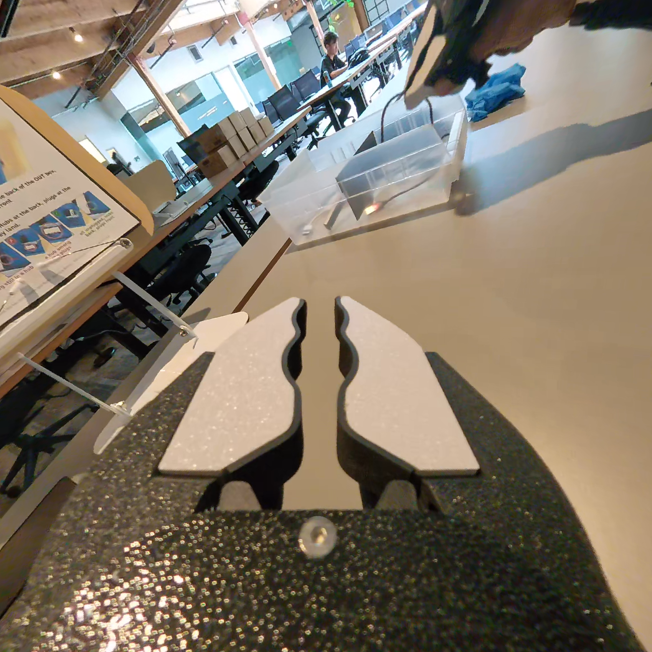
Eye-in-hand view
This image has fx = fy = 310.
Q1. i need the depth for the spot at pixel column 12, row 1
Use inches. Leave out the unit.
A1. 131.9

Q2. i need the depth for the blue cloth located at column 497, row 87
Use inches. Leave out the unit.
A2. 22.5

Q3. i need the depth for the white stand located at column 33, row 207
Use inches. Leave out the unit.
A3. 14.0

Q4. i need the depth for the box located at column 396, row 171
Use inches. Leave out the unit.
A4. 15.8

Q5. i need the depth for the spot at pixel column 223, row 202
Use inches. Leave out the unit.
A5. 80.1

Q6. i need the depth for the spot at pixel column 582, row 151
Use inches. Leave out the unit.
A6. 14.0

